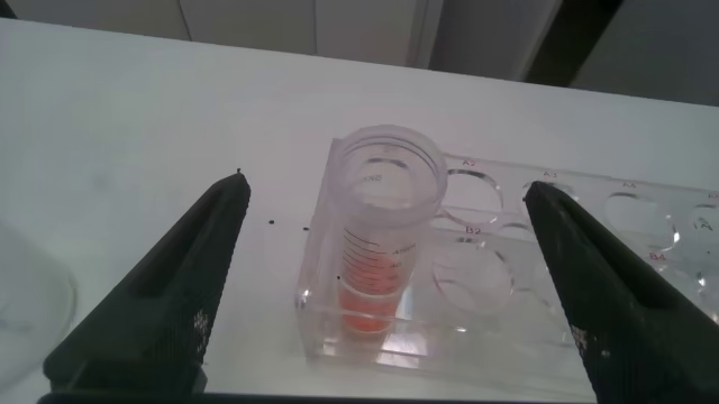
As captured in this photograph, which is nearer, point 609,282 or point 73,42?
point 609,282

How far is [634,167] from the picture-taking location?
0.872 feet

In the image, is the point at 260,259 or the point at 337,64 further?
the point at 337,64

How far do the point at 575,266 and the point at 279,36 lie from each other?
113.4 centimetres

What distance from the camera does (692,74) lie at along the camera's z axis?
3.659 ft

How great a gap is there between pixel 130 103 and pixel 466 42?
0.899 meters

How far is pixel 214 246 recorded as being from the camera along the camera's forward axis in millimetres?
94

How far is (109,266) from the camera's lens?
0.196 metres

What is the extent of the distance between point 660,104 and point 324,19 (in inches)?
33.68

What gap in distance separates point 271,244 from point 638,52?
54.57 inches

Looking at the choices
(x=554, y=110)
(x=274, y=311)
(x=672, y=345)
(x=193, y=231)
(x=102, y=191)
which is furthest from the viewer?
(x=554, y=110)

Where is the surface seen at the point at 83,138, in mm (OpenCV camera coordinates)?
(-186, -46, 245)

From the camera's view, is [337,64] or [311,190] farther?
[337,64]

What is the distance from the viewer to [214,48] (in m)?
0.306

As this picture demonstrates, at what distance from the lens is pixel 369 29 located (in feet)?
2.768

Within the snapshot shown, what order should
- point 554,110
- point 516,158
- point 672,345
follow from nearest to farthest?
point 672,345
point 516,158
point 554,110

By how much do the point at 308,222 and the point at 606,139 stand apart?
0.239 meters

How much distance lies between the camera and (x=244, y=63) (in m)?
0.298

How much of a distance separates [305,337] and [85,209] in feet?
0.504

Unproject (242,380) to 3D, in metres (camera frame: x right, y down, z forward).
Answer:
(-0.053, 0.081, 0.168)

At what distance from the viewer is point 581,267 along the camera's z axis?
3.55 inches

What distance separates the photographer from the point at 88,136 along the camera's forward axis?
24.6 centimetres

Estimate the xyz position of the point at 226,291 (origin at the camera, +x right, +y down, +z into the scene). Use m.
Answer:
(-0.069, 0.045, 0.192)
